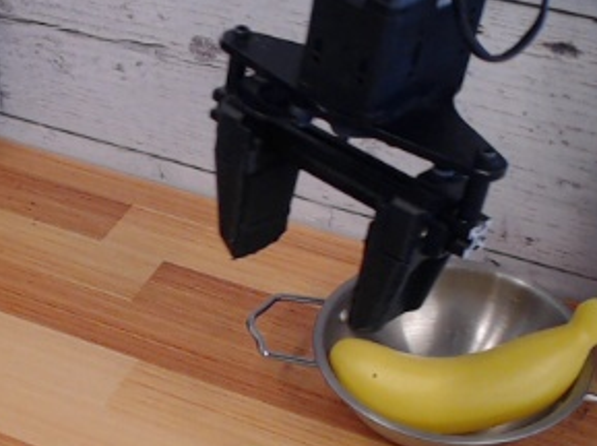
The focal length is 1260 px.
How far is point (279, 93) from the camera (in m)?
0.392
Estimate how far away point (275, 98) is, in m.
0.392
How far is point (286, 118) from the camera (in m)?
0.391
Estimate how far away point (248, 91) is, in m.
0.390
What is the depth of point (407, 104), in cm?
36.2
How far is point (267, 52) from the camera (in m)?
0.384
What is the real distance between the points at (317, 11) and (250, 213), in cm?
7.7
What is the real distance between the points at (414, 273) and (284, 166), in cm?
5.7
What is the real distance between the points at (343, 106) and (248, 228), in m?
0.067
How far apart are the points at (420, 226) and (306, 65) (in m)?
0.057
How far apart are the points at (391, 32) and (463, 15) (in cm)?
3.4
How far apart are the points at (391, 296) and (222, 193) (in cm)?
6.9
